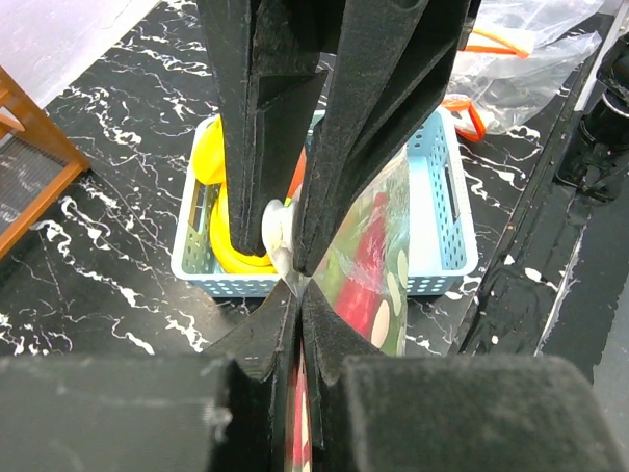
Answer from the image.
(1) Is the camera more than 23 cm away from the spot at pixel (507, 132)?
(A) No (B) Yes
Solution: B
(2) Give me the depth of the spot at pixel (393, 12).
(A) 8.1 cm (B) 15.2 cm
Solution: A
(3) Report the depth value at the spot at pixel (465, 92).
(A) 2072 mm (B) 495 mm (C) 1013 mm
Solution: B
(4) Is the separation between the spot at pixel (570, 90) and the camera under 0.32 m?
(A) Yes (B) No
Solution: B
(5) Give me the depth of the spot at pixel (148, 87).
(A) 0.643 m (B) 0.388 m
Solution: A
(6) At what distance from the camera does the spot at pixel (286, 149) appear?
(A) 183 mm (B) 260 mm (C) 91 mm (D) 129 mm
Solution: D
